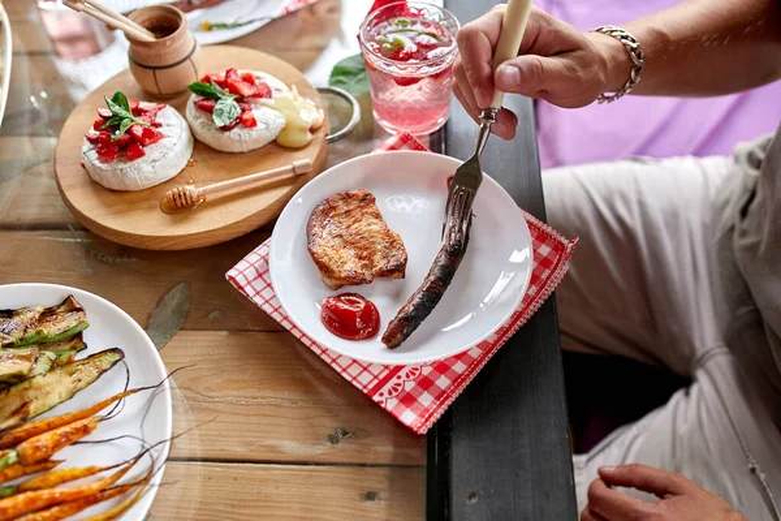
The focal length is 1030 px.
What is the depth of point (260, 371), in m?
0.994
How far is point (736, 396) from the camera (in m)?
1.126
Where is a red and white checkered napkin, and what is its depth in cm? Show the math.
Pixel: (432, 377)
Opposite edges: (245, 296), (552, 291)
Span in the image = √((552 − 245)² + (296 − 291)²) = 307 px
Physical span ≈ 29.0 cm
Depth = focal length × physical span / span in the image = 1030 × 29.0 / 307 = 97.3 cm
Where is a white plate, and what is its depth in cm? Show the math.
Pixel: (421, 237)
Opposite edges: (272, 248), (530, 266)
Span in the image = √((530 − 272)² + (266 − 248)²) = 259 px
Physical span ≈ 25.9 cm
Depth = focal length × physical span / span in the image = 1030 × 25.9 / 259 = 103.0 cm
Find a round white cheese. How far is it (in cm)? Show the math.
Pixel: (150, 163)
Opposite edges: (94, 180), (191, 136)
Span in the image = √((191 − 94)² + (180 − 136)²) = 107 px
Physical span ≈ 11.5 cm
Depth = focal length × physical span / span in the image = 1030 × 11.5 / 107 = 110.7 cm
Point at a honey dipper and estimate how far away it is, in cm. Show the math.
Pixel: (202, 192)
Opposite edges: (160, 205), (311, 163)
Span in the image = √((311 − 160)² + (205 − 163)²) = 157 px
Physical span ≈ 16.4 cm
Depth = focal length × physical span / span in the image = 1030 × 16.4 / 157 = 107.6 cm
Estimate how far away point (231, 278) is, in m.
1.037
